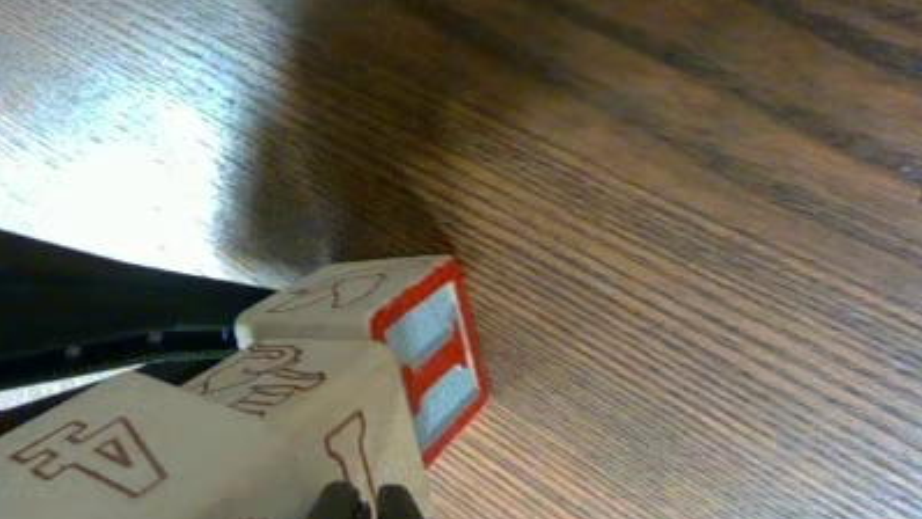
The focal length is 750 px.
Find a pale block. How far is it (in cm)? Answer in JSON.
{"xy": [392, 302], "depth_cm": 12.2}
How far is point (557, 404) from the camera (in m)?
0.136
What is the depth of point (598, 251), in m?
0.122
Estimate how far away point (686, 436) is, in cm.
12.4
